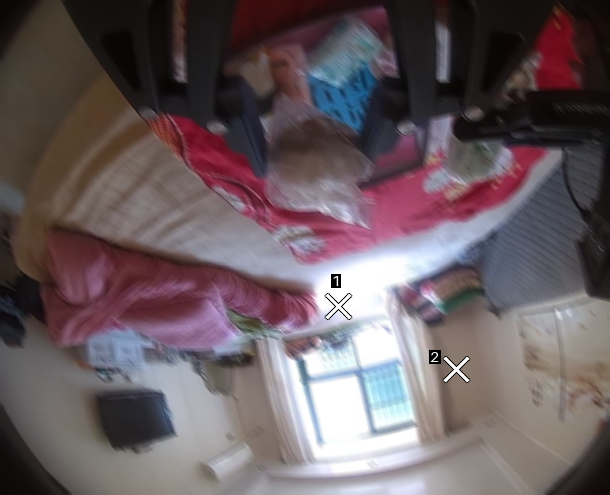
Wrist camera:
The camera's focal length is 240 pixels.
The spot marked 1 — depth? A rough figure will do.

Looks like 3.0 meters.

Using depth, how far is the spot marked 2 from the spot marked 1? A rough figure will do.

1.8 meters

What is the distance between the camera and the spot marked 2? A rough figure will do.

That's 2.2 meters.

